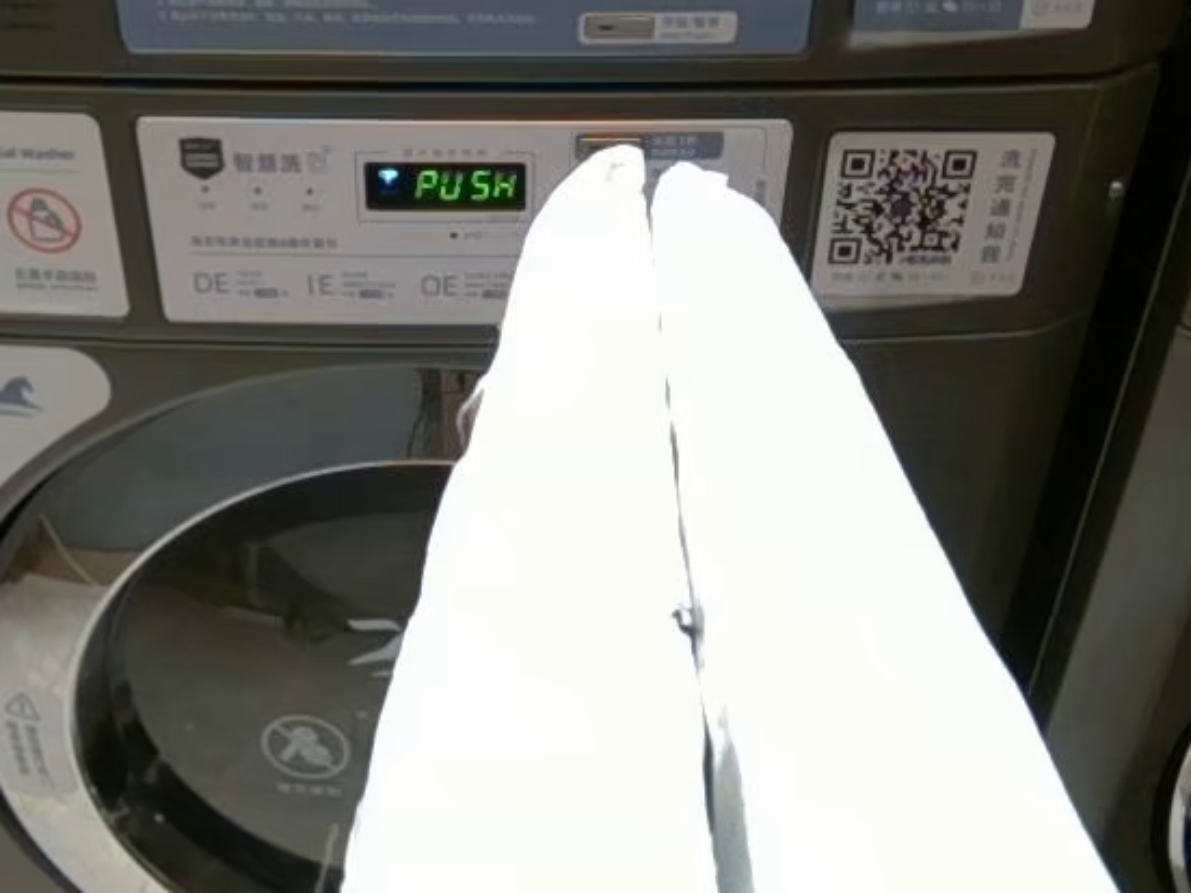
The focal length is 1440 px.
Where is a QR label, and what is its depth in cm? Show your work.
Pixel: (924, 230)
Opposite edges: (821, 219), (1034, 214)
Apparent span = sqrt((1034 - 821)^2 + (219 - 214)^2) = 213 px
True span ≈ 9.9 cm
Depth = focal length * true span / apparent span = 1440 * 9.9 / 213 = 66.9 cm
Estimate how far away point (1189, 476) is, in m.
0.730
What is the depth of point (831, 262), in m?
0.661
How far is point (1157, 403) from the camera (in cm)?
72.4
